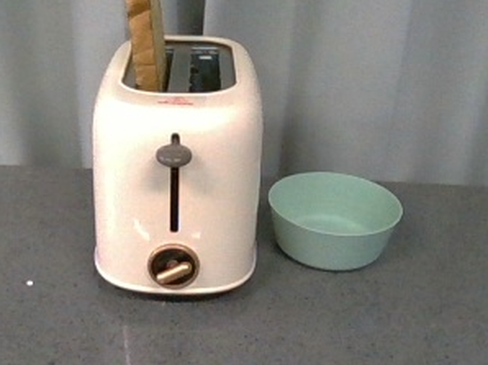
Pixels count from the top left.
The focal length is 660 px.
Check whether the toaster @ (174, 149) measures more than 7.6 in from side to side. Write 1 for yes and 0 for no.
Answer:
0
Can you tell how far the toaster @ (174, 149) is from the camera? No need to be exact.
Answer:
About 17 in from the camera.
